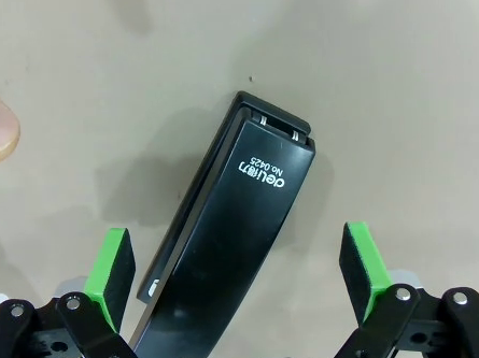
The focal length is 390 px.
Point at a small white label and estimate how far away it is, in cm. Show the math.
Position in the image: (256, 169)
Opposite edges: (241, 162), (285, 181)
Apparent size = √((285 − 241)² + (181 − 162)²) = 48 px
Actual size ≈ 1.6 cm
Distance = focal length × actual size / apparent size = 390 × 1.6 / 48 = 13.0 cm
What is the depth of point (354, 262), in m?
0.12
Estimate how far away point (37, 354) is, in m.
0.08
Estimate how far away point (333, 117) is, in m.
0.16
